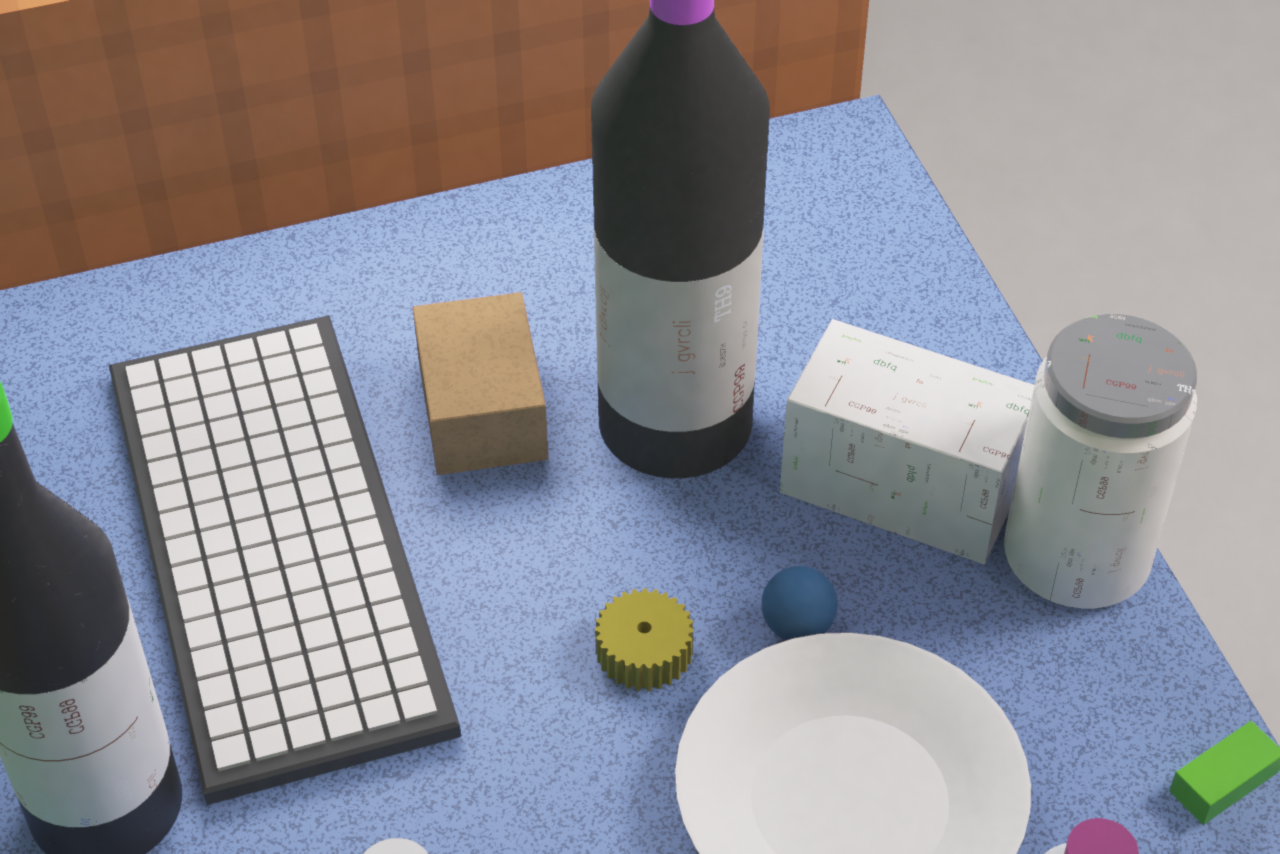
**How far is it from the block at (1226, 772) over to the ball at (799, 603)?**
22.5 cm

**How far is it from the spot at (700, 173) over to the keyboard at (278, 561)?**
31.6 cm

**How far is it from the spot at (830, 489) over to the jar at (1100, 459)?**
17.6 cm

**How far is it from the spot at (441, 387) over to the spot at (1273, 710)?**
114.7 cm

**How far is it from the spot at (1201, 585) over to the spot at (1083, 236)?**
49.3 cm

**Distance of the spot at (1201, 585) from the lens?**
217.2 cm

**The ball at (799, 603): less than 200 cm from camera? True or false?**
True

